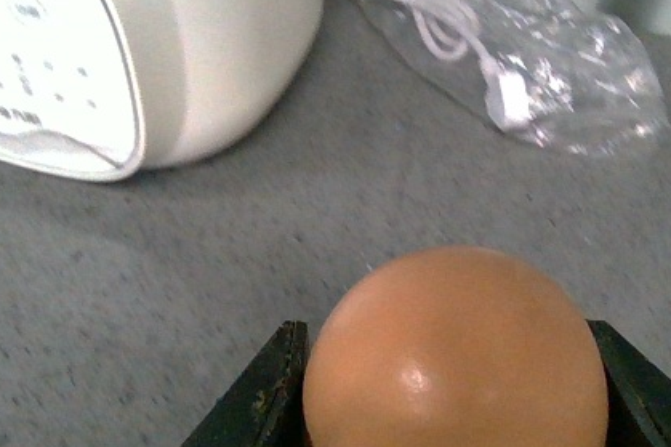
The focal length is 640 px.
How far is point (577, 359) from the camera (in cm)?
8.1
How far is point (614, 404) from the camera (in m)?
0.08
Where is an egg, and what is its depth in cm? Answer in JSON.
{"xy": [457, 396], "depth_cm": 7.7}
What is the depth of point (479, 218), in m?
0.35
